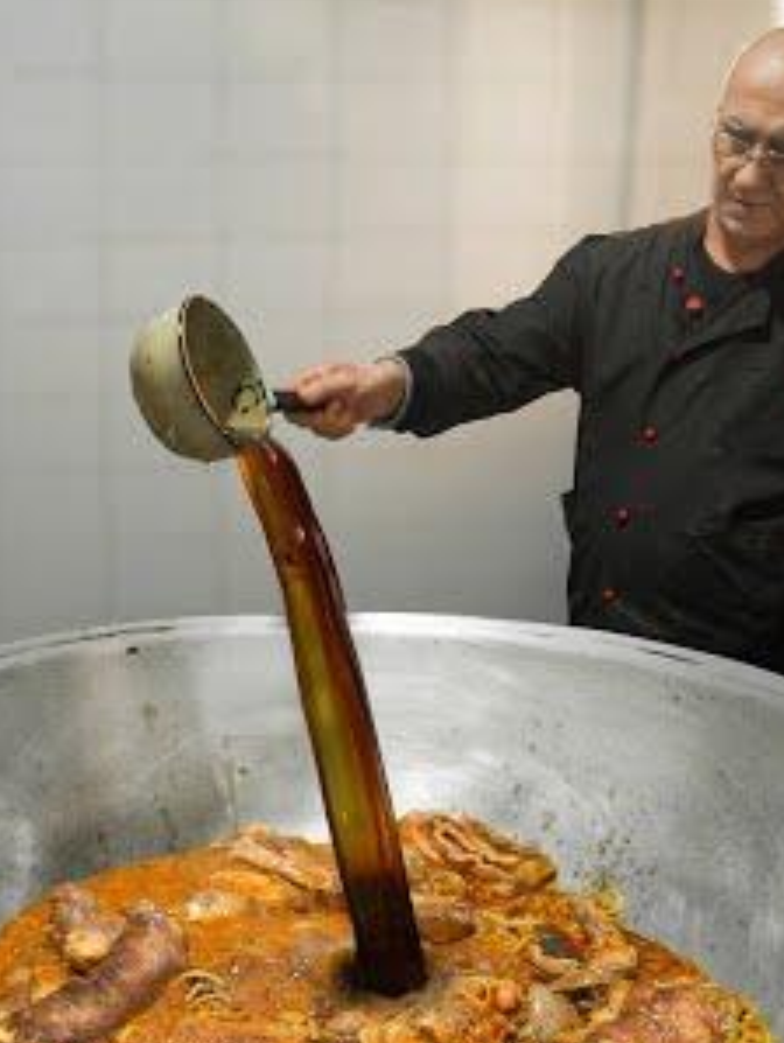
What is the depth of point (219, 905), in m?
1.344
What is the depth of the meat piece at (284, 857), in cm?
135.9
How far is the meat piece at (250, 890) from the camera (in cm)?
135.5
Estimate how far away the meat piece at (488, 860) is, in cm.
137.8
